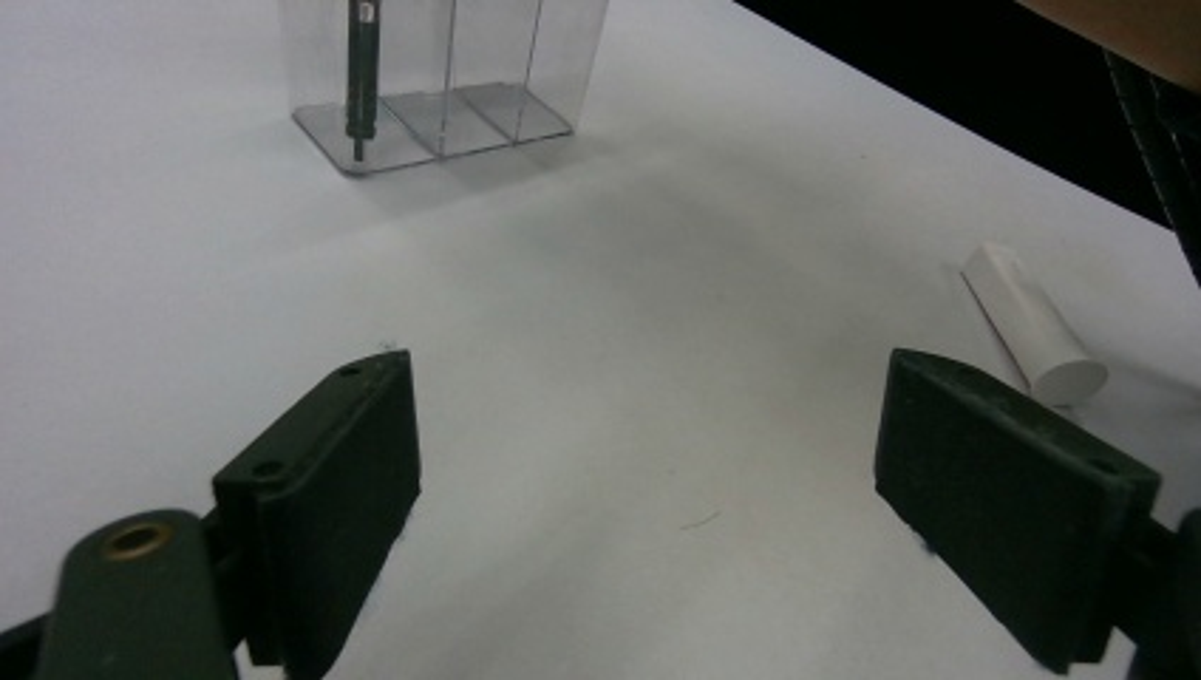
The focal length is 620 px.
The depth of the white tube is 249 mm.
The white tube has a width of 25 mm.
